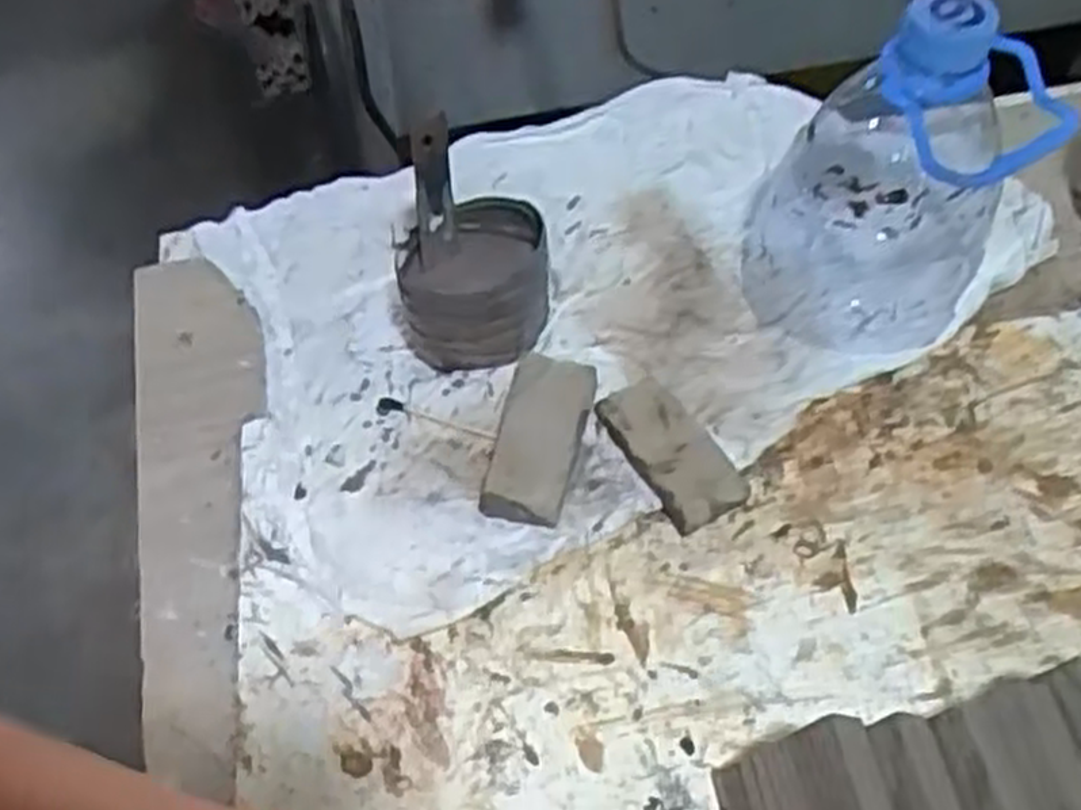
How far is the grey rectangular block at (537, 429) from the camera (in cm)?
43.7
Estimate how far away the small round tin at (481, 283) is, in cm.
47.0
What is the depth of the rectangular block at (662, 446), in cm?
43.8
